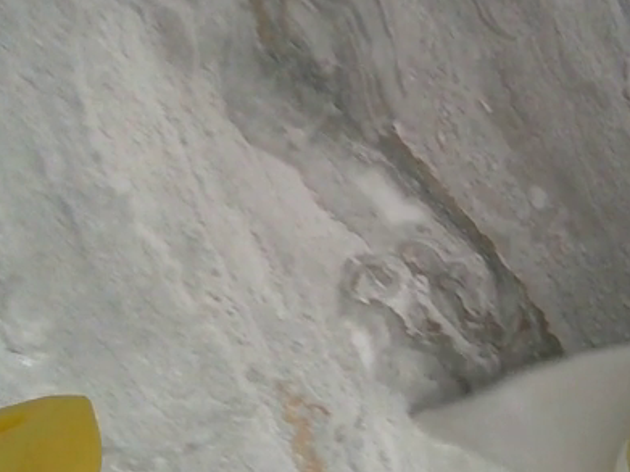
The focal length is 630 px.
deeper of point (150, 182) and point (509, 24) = point (509, 24)
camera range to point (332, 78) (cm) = 27
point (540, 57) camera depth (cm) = 30
